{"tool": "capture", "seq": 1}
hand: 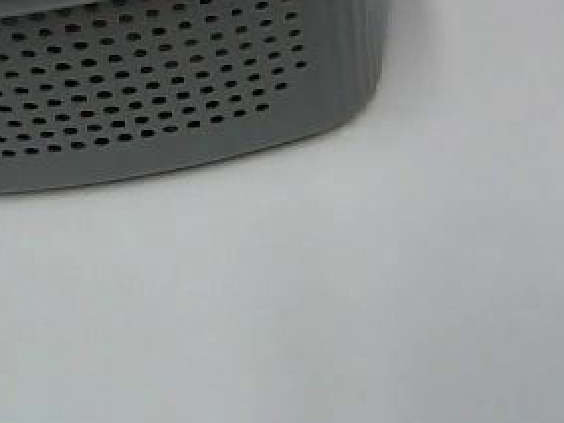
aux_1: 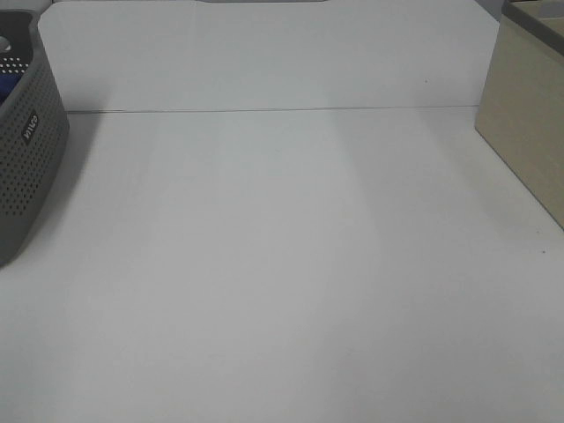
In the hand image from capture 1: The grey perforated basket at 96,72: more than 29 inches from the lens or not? No
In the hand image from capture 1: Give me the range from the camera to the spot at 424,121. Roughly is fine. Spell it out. Eighteen inches
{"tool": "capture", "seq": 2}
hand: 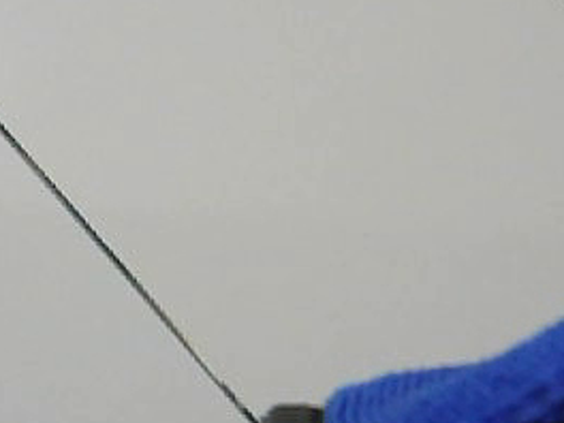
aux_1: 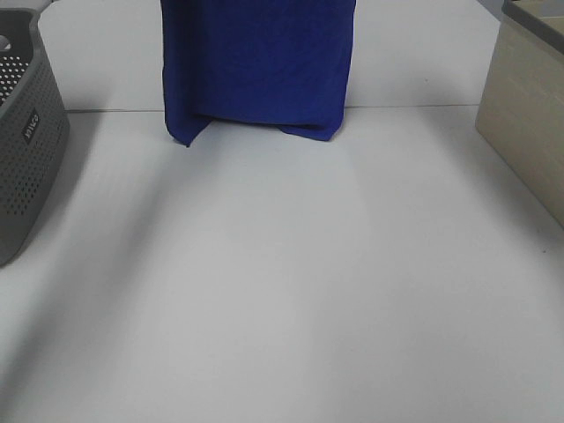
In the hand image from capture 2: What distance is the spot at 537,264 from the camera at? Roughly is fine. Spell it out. Thirty-two inches
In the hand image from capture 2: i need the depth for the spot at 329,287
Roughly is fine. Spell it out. Thirty-two inches
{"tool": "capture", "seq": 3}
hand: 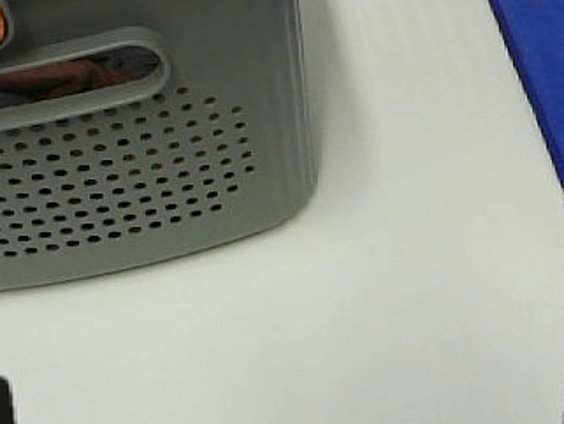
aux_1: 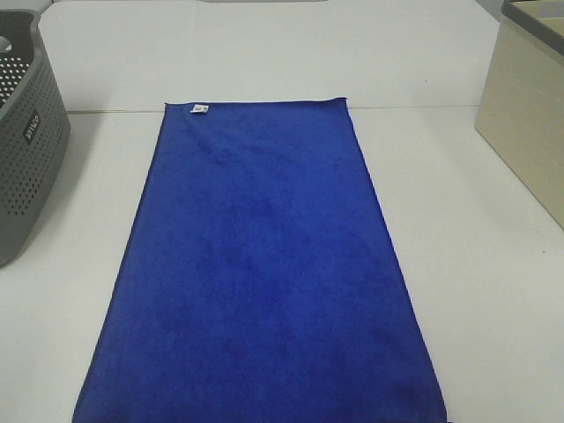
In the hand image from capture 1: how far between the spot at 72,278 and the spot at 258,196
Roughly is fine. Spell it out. Three inches
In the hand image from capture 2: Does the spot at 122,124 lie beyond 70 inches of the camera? No
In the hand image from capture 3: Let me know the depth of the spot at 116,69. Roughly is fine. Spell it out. Fifteen inches
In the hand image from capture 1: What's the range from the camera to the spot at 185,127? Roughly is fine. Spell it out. Seventeen inches
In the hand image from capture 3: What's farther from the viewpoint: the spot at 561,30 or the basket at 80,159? The spot at 561,30
